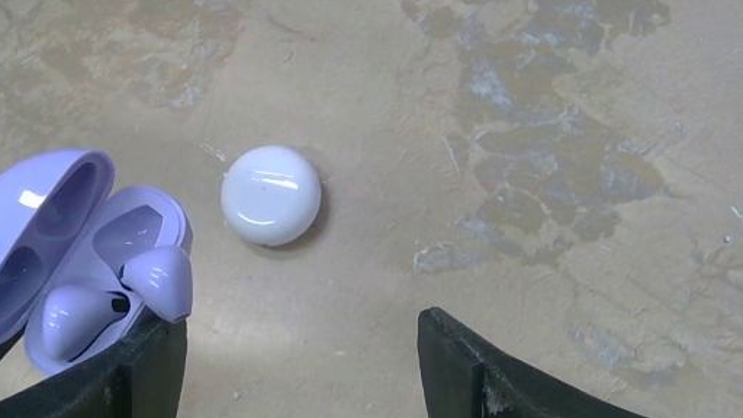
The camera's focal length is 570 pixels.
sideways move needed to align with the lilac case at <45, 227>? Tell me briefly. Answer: Looks like 5.4 centimetres left.
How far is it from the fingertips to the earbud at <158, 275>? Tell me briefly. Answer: Approximately 4.7 centimetres.
